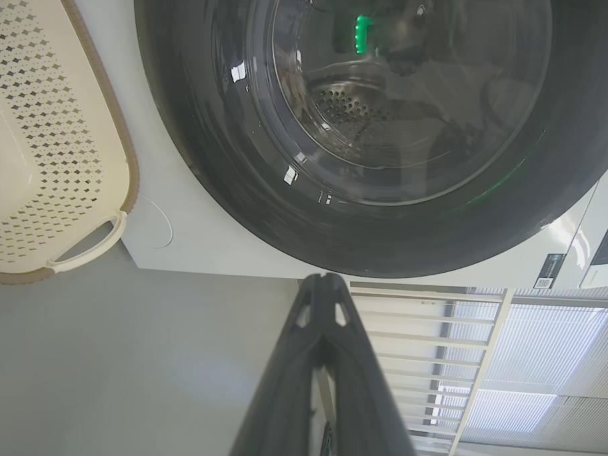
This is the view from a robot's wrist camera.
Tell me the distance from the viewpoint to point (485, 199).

About 0.343 metres.

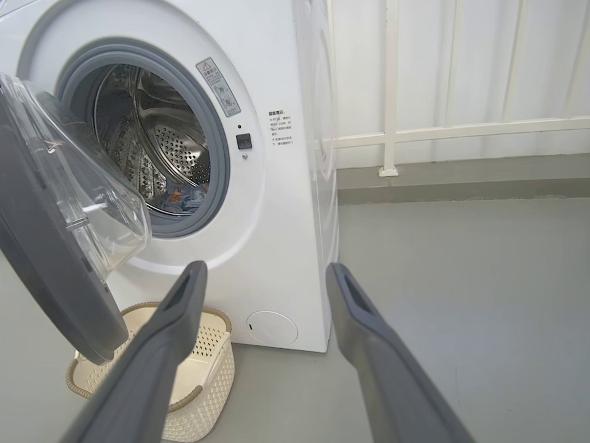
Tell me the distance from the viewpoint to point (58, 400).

About 0.561 metres.

